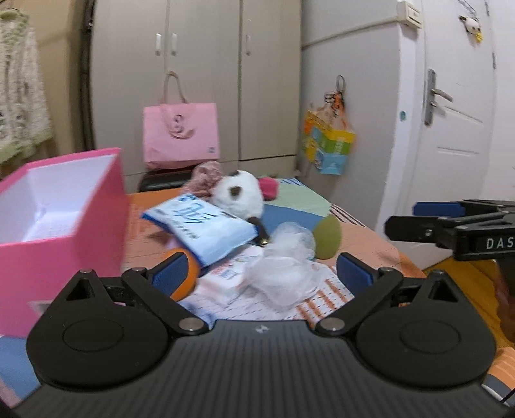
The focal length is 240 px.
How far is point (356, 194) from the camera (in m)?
0.93
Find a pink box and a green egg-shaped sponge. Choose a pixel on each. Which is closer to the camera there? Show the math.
Pink box: at (65, 208), depth ≈ 33.3 cm
Green egg-shaped sponge: at (326, 232), depth ≈ 27.8 cm
Comparison: 27.8 < 33.3
Closer to the camera: green egg-shaped sponge
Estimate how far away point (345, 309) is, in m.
0.07
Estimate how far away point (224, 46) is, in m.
0.95
